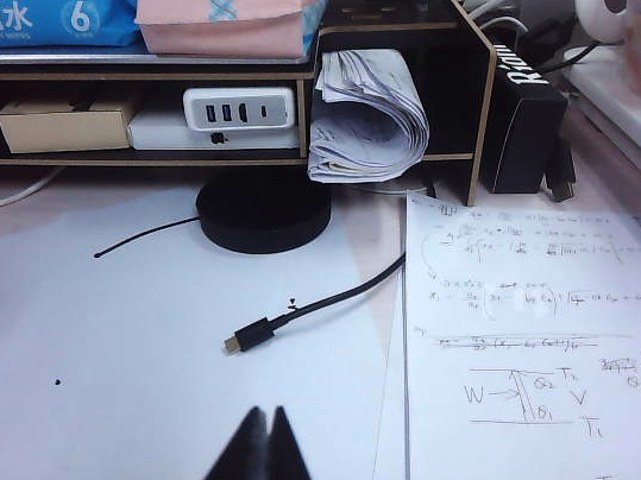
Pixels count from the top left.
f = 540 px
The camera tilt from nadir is 54 degrees.
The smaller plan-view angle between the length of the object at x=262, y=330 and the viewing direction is 74 degrees.
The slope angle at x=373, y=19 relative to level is 4 degrees.
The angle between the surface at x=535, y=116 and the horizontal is 89 degrees.
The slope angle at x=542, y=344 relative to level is 0 degrees.
